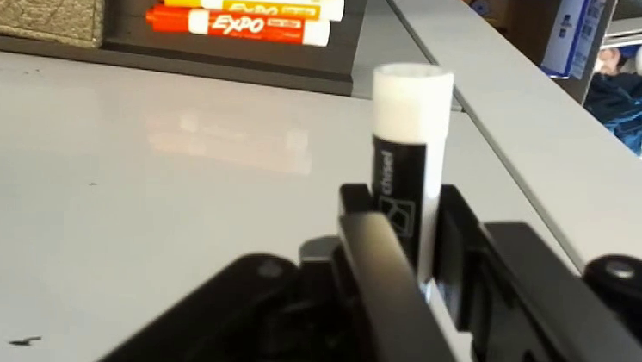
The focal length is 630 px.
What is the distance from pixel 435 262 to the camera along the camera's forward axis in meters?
0.16

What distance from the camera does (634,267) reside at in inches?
4.98

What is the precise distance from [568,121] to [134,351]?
448 millimetres

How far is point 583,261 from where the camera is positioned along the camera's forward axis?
1.033ft

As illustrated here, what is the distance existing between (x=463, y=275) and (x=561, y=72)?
45.08 inches

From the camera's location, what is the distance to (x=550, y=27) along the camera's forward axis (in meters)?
1.20

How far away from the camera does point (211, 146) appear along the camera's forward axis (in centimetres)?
34.7

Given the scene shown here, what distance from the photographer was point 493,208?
346 millimetres

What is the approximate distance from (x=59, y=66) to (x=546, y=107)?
1.186 feet

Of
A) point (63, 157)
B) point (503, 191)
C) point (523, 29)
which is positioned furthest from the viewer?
point (523, 29)

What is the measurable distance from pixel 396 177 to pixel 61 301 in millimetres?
143

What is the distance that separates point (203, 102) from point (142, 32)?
7.3 centimetres

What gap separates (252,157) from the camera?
1.135 ft

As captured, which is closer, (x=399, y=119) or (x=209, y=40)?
(x=399, y=119)

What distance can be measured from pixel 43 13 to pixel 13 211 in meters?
0.17

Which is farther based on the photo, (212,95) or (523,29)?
(523,29)

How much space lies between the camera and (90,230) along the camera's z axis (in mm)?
264

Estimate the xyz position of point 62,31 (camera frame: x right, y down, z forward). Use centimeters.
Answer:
(-16.6, -9.7, 39.2)

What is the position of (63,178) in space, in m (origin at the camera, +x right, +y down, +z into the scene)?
(-0.122, -0.001, 0.293)

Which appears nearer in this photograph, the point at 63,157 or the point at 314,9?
the point at 63,157

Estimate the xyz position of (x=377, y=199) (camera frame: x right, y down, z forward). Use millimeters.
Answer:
(13, 4, 153)

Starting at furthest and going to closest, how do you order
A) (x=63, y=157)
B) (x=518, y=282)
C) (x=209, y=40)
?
(x=209, y=40) > (x=63, y=157) > (x=518, y=282)

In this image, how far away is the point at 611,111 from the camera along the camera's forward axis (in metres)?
1.31
